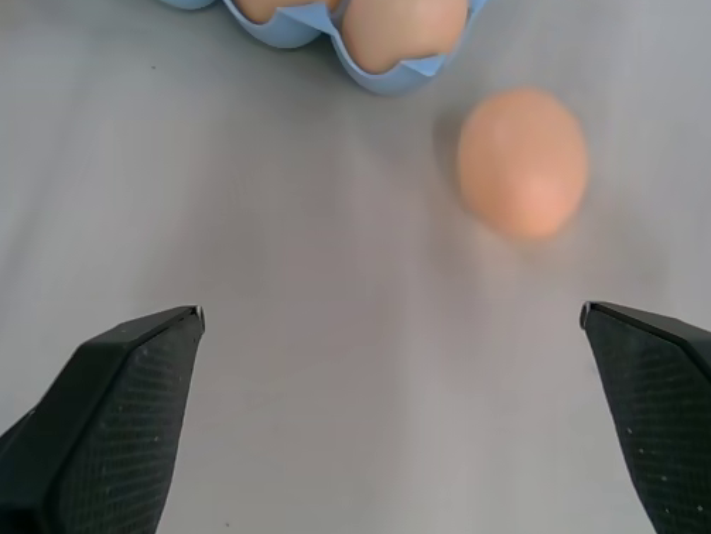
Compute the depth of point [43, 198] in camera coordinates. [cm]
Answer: It's about 19.5 cm away.
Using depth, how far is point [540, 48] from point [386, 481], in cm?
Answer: I'd say 19.2 cm.
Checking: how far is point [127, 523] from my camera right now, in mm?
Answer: Maybe 70 mm.
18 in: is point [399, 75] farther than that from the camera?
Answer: no
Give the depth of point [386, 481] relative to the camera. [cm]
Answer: Approximately 15.1 cm.
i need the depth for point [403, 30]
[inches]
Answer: Approximately 7.6 in.
